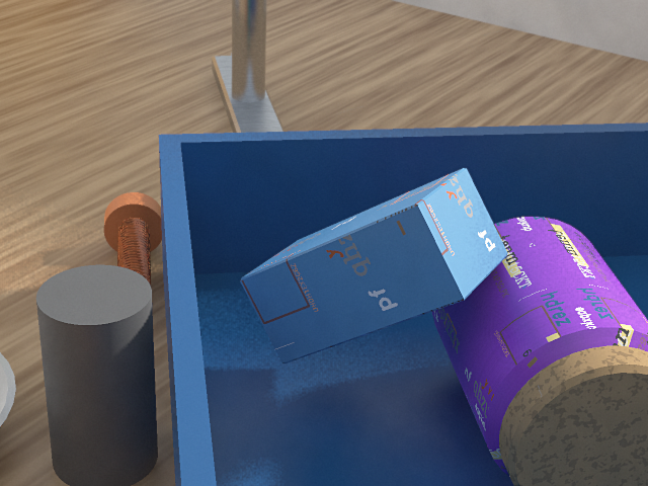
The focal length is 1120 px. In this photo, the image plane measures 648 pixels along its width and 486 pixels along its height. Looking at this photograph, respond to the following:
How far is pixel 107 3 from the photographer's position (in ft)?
3.078

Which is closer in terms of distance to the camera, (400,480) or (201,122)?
(400,480)

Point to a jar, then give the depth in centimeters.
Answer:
(567, 368), 38.2 centimeters

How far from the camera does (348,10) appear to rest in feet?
3.112

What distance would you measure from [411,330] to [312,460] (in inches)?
4.11

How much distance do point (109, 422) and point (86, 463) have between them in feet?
0.069

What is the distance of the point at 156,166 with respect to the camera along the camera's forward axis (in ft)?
2.194

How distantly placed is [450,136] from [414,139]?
0.057ft

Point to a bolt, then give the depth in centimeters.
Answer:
(134, 231), 55.2 centimeters

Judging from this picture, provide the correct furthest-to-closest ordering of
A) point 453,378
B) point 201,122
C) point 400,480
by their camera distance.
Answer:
1. point 201,122
2. point 453,378
3. point 400,480

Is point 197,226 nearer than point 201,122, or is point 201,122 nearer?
point 197,226

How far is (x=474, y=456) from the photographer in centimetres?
44.5

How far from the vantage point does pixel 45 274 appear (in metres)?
0.556

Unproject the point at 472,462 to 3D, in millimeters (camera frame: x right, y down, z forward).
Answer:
(59, 86, 441)

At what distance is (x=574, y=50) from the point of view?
0.884 meters

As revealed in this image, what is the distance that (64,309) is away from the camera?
1.287ft

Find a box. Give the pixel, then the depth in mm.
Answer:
(377, 268), 414 mm

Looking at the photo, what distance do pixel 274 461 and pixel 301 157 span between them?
15.9cm

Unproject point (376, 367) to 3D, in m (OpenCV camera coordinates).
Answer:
(0.023, 0.055, 0.494)

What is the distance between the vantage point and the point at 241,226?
0.547 meters

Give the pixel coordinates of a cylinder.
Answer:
(99,375)
